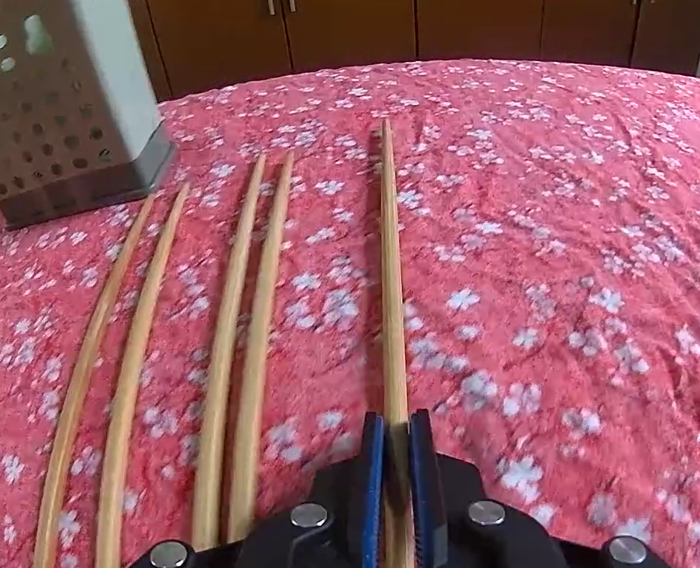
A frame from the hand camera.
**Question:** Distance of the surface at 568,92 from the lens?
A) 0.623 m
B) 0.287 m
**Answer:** B

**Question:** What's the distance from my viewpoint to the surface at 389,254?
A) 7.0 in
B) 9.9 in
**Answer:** A

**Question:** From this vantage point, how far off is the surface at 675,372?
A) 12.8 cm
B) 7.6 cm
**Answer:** A

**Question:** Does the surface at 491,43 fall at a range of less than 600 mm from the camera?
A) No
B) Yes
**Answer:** A

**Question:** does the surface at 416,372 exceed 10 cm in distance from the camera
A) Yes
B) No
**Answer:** A

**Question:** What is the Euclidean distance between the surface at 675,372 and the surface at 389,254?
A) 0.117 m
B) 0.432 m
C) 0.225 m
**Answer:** A

